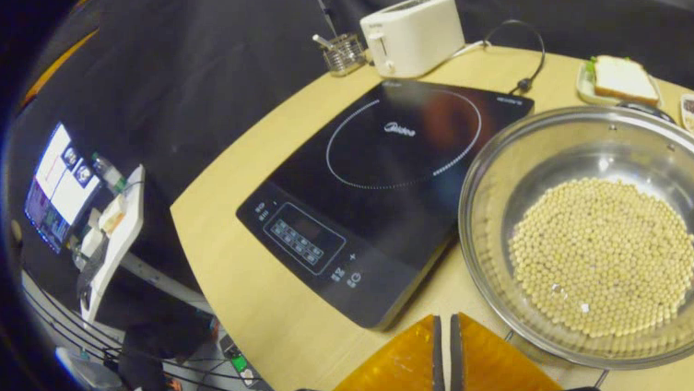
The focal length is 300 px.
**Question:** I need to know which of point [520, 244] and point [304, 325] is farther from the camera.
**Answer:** point [304, 325]

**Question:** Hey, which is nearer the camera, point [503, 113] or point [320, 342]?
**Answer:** point [320, 342]

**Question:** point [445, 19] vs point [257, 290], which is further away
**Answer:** point [445, 19]

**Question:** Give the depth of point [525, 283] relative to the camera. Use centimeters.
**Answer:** 19.7

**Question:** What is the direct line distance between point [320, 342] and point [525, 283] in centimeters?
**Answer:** 19.9

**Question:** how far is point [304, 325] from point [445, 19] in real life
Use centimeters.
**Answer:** 65.1

